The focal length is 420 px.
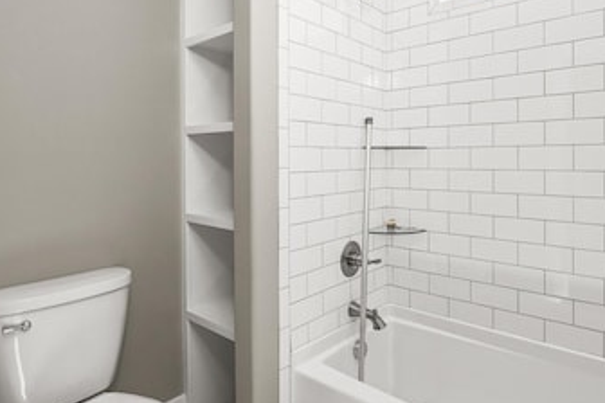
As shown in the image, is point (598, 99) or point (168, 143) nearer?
point (598, 99)

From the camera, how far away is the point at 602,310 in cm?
154

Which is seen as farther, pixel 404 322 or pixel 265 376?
pixel 404 322

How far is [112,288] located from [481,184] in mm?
1527

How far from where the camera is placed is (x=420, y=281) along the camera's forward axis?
6.73ft

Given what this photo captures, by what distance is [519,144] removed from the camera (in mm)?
1675

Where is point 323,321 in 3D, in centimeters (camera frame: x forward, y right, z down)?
(182, 10, 49)

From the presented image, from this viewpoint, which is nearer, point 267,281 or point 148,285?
point 267,281

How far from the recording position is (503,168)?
173 centimetres

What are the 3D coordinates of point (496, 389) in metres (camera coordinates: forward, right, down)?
(1.76, 0.80, 0.75)

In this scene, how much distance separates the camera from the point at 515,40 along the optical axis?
5.38 ft

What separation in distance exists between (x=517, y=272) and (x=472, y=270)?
0.62 ft

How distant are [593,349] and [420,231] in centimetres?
77

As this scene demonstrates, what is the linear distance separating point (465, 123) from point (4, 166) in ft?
5.84

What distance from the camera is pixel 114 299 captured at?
1628 millimetres

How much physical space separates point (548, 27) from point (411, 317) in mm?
1412

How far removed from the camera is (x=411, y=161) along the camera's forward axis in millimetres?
2030

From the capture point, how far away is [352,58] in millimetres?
1856

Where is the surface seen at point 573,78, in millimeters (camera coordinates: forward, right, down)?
(1514, 1041, -476)

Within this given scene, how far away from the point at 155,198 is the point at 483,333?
1526 mm

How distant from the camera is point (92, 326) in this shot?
157 cm
